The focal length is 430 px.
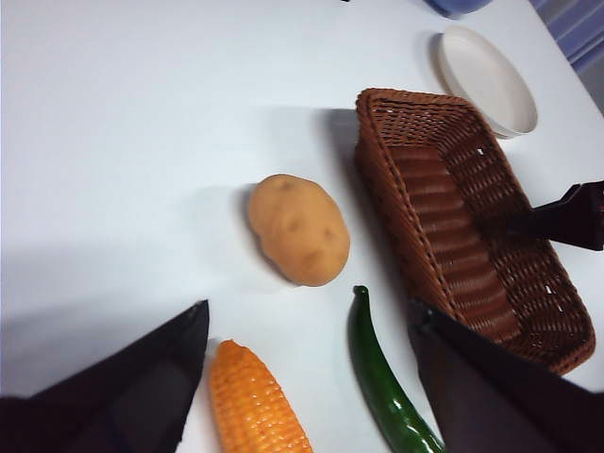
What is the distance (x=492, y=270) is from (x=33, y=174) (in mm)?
427

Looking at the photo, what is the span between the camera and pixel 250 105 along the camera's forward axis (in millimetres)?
414

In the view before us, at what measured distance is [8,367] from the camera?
0.236m

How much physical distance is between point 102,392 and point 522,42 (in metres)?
1.009

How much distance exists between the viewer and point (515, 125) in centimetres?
67.5

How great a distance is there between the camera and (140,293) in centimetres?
28.8

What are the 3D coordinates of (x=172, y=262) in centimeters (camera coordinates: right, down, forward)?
(-9.8, 2.6, 30.8)

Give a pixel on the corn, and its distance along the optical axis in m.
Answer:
[255, 402], 0.248 m

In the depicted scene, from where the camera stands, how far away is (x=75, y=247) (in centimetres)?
28.0

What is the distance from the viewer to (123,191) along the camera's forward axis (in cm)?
31.3

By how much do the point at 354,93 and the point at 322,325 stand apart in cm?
29.1

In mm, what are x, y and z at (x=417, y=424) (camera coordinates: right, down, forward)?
(77, 141, 307)

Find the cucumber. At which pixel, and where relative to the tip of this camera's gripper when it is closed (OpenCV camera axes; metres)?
(382,378), offset (0.054, 0.086, 0.186)

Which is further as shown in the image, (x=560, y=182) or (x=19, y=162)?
(x=560, y=182)

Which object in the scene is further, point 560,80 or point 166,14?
point 560,80

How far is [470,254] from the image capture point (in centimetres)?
45.7

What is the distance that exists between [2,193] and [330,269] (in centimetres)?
21.8

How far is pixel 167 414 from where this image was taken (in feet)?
0.330

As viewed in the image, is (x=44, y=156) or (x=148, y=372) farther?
(x=44, y=156)
